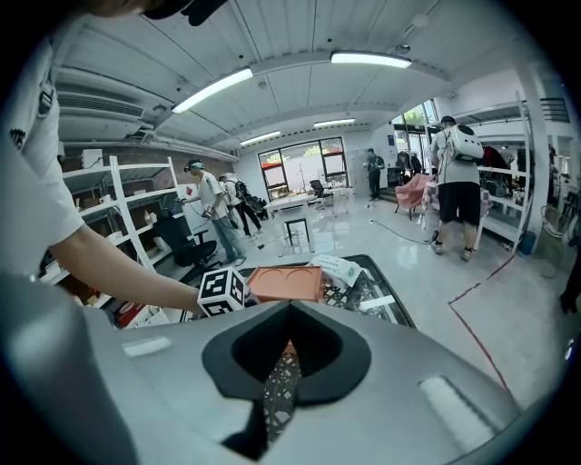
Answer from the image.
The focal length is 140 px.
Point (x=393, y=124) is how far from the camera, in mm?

3800 mm.

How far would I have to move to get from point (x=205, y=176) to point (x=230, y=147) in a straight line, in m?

3.222 m.

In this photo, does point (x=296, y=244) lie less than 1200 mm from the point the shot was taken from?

Nope.

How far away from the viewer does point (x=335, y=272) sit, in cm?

43.2 cm.

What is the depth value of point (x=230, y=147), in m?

3.889 m.

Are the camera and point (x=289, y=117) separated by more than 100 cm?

Yep.

